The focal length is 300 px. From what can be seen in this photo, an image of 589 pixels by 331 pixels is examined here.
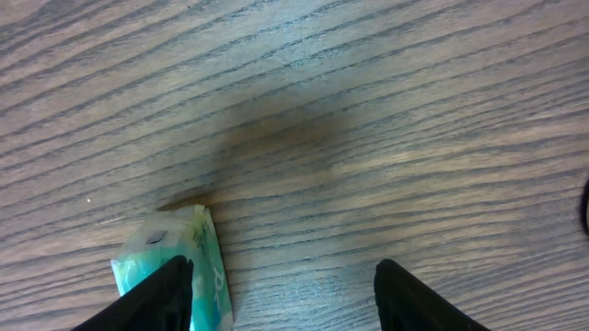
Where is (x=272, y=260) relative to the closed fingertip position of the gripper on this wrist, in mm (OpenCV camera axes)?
(-9, 14, 56)

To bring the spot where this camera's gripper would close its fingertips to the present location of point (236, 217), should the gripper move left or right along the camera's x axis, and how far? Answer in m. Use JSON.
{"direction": "left", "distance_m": 0.027}

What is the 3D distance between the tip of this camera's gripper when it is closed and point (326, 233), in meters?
0.057

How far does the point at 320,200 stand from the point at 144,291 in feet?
0.299

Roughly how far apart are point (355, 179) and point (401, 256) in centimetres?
4.7

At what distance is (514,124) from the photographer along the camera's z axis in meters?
0.140

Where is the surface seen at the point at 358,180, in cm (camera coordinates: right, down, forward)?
(3.2, 0.8, 14.4)

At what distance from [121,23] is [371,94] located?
0.377 feet

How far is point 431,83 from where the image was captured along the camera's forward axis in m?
0.136

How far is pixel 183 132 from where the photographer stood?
0.454ft

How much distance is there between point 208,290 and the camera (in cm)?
12.2

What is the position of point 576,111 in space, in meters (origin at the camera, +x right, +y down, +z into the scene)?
(0.134, -0.025, 0.139)

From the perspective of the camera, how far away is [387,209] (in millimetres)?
147

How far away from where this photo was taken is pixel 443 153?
0.466 feet

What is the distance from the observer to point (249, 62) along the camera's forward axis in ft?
0.437

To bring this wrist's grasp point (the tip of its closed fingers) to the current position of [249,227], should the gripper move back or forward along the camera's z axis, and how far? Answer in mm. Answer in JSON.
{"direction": "forward", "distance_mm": 53}

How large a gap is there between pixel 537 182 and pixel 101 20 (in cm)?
21.7

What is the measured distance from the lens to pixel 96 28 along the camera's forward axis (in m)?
0.130

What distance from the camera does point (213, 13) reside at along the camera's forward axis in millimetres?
129

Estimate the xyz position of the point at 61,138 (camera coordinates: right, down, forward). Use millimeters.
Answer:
(-108, -12, 138)

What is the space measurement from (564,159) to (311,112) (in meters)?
0.125

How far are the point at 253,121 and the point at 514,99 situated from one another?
0.401 feet
